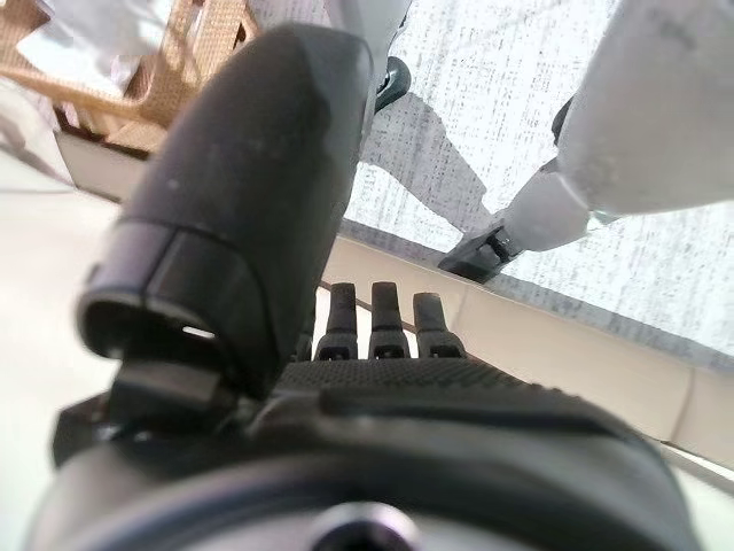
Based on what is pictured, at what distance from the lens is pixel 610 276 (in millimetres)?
530

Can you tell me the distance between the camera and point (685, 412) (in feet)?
1.261

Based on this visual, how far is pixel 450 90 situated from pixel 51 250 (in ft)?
1.964

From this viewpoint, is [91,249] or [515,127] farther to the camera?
[515,127]

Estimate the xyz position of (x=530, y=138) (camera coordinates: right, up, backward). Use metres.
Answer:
(0.300, 0.213, -0.545)

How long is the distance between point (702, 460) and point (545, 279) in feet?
0.906

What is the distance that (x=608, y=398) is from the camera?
1.297 feet

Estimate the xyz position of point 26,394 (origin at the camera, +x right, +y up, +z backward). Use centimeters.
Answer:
(-25.5, -9.9, -28.0)

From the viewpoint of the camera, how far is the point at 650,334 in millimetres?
521

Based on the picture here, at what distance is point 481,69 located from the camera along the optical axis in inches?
21.89

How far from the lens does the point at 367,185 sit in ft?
1.972

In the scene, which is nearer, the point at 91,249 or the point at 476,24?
the point at 91,249

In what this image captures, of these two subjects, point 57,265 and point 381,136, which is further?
point 381,136

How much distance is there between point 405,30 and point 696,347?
672 millimetres

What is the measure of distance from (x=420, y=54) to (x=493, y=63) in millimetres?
117

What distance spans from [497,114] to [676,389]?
0.439 metres

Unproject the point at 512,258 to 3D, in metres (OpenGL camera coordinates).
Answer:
(0.266, 0.023, -0.534)

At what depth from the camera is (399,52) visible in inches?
22.88

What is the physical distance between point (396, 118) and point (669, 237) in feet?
1.489

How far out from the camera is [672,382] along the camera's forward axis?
0.383 metres

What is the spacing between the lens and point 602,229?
0.531m
